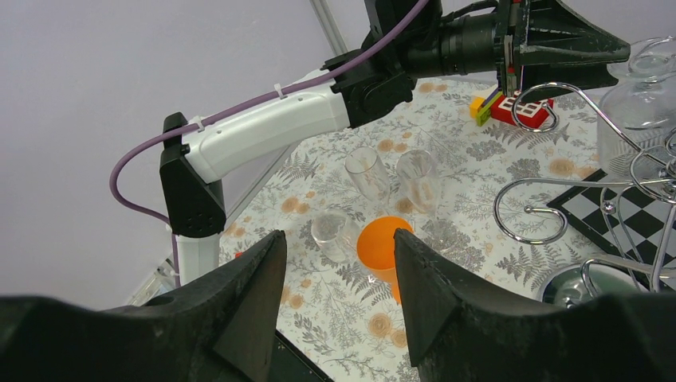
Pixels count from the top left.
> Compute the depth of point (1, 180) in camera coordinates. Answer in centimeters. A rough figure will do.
60 centimeters
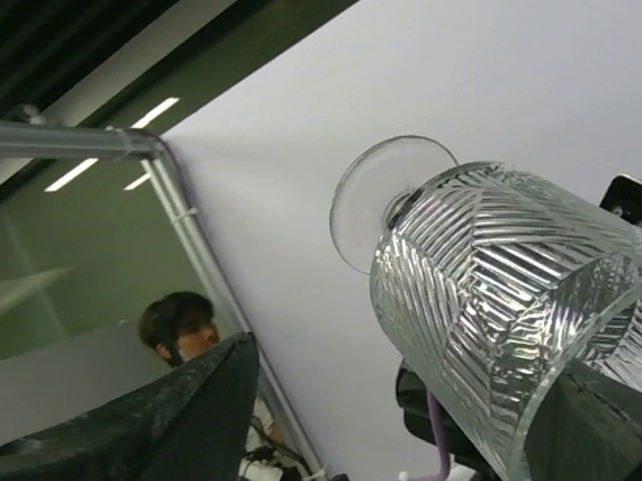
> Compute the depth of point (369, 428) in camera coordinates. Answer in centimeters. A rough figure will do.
79 centimeters
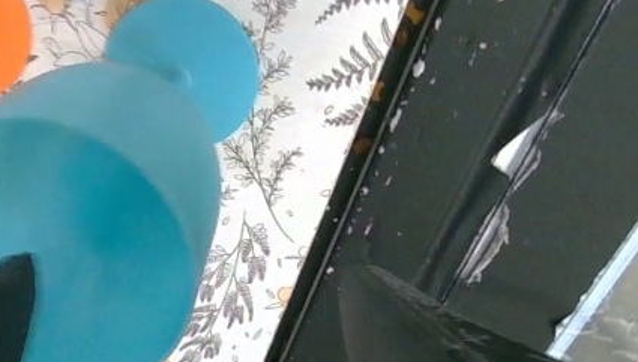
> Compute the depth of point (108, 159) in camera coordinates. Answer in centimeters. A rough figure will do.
14 centimeters
